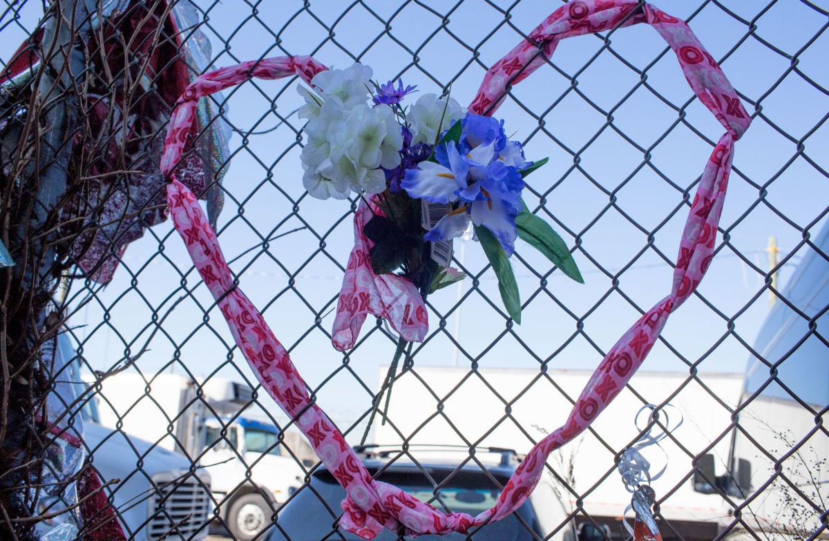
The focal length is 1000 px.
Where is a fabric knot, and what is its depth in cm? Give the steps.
Position in the image: (401, 515)
Edge pixels: (343, 510), (484, 520)
Span in pixels = √((484 − 343)² + (520 − 510)²) = 141 px
True span ≈ 16.9 cm
Distance from the camera = focal length × true span ÷ span in pixels = 1000 × 16.9 ÷ 141 = 119.9 cm
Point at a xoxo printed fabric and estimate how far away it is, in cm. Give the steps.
Position in the image: (376, 295)
Edge pixels: (360, 201), (410, 341)
Span in pixels = √((410 − 360)² + (341 − 201)²) = 149 px
True span ≈ 18.1 cm
Distance from the camera = focal length × true span ÷ span in pixels = 1000 × 18.1 ÷ 149 = 121.5 cm
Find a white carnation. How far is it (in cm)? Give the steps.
Position in the image: (432, 116)
Edge pixels: (411, 131), (456, 101)
Span in pixels = √((456 − 411)² + (131 − 101)²) = 54 px
True span ≈ 6.5 cm
Distance from the camera = focal length × true span ÷ span in pixels = 1000 × 6.5 ÷ 54 = 120.4 cm
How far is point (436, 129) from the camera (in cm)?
118.7
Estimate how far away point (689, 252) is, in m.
1.127
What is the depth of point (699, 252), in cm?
112.3
